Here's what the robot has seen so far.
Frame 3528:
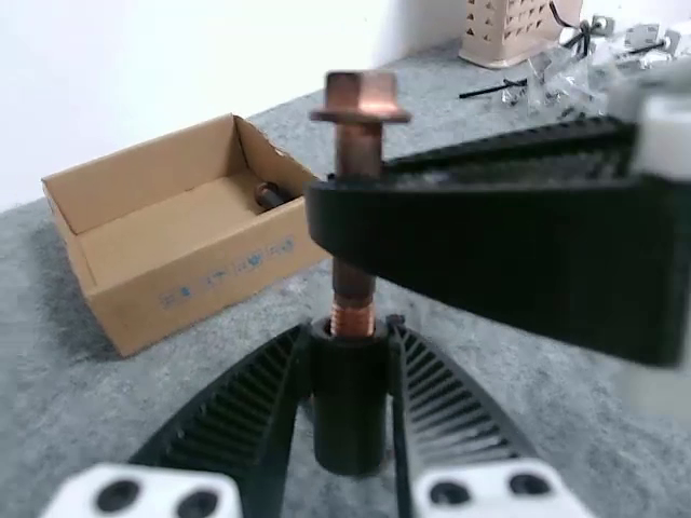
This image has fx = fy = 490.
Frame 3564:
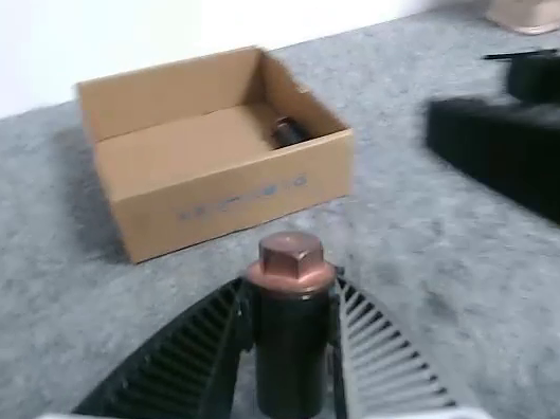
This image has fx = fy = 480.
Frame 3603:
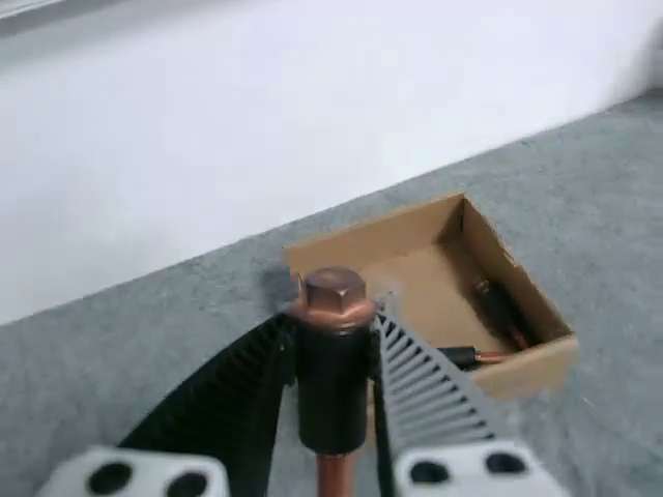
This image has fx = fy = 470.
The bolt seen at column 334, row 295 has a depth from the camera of 11.7 cm.
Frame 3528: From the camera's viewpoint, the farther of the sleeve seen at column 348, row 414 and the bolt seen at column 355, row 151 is the sleeve.
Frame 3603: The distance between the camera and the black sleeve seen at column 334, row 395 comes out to 12.1 cm.
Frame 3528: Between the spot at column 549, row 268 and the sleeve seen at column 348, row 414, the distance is 7.2 cm.
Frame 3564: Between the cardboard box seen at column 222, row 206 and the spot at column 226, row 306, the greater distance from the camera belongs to the cardboard box seen at column 222, row 206.
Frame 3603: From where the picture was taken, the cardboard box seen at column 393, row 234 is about 39.2 cm away.
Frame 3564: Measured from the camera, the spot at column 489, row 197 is 33.6 cm away.
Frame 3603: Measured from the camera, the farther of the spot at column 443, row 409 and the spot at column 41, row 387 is the spot at column 41, row 387.
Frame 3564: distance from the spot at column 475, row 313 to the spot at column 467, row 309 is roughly 0.5 cm
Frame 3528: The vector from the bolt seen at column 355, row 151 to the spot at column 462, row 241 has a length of 3.5 cm.
